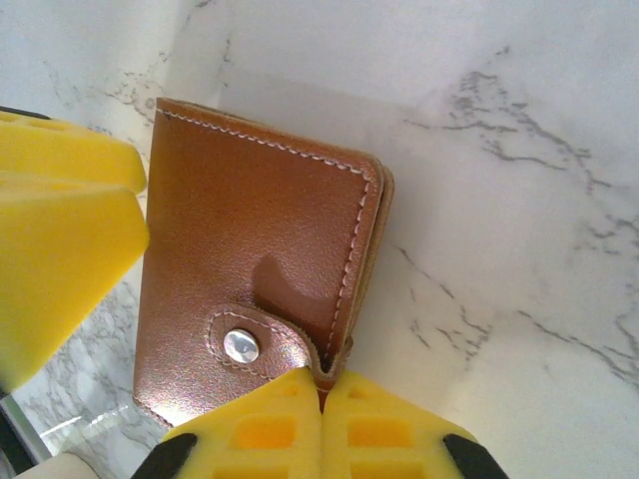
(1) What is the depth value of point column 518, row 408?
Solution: 80 millimetres.
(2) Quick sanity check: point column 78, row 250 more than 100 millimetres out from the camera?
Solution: Nope.
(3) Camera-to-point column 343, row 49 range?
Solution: 92 millimetres.
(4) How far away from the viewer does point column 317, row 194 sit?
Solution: 81 millimetres.
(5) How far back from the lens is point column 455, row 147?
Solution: 80 millimetres.
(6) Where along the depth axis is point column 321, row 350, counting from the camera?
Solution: 87 millimetres.
